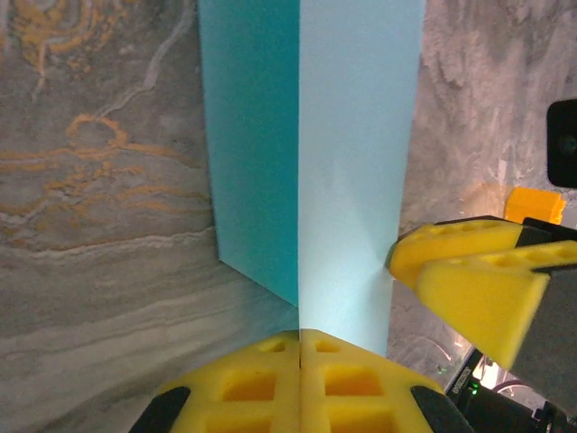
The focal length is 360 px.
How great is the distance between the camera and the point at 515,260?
12.6 cm

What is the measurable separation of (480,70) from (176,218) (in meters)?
0.201

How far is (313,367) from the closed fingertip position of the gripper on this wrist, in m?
0.024

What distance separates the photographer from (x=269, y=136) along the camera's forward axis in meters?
0.067

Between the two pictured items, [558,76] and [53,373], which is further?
[558,76]

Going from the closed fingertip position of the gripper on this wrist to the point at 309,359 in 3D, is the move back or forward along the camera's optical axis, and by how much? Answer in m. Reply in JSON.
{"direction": "back", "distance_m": 0.020}

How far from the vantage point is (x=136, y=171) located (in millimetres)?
70

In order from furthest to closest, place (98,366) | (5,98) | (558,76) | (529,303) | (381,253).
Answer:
(558,76)
(381,253)
(529,303)
(98,366)
(5,98)

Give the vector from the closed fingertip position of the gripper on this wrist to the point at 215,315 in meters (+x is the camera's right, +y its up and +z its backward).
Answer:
(-0.022, 0.009, -0.002)

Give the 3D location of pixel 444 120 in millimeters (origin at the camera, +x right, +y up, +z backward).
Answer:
(77, 49, -179)

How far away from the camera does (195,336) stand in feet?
0.300

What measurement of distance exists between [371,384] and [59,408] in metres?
0.062

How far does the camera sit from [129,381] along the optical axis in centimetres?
8.0

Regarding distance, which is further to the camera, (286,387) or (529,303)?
(529,303)

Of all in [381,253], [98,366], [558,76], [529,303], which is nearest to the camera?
[98,366]

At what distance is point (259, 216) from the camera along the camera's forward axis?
0.246ft

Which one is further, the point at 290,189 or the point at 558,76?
the point at 558,76

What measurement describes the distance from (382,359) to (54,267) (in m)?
0.066

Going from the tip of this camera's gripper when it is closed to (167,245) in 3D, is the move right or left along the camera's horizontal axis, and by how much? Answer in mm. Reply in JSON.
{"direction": "left", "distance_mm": 29}

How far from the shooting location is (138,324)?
0.257 ft

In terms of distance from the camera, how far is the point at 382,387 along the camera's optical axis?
0.064 meters

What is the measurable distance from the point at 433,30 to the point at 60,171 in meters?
0.150

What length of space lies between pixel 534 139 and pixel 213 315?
1.330ft

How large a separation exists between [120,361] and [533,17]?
0.332 metres

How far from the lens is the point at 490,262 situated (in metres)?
0.127

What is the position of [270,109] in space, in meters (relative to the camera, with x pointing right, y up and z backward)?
(-0.004, 0.020, -0.065)

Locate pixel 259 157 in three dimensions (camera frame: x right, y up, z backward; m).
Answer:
(-0.007, 0.012, -0.070)
